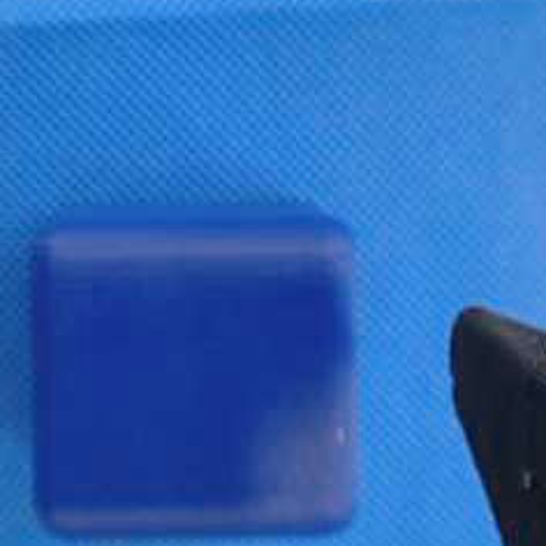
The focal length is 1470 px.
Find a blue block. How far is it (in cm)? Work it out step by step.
Pixel: (197, 375)
Edge pixels: (33, 375), (357, 370)
Size in pixels = √((357 − 33)² + (375 − 370)²) = 324 px
Physical size ≈ 4.0 cm
Depth = focal length × physical size / size in pixels = 1470 × 4.0 / 324 = 18.1 cm
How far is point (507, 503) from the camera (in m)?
0.14
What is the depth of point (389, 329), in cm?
22.3
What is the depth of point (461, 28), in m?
0.22
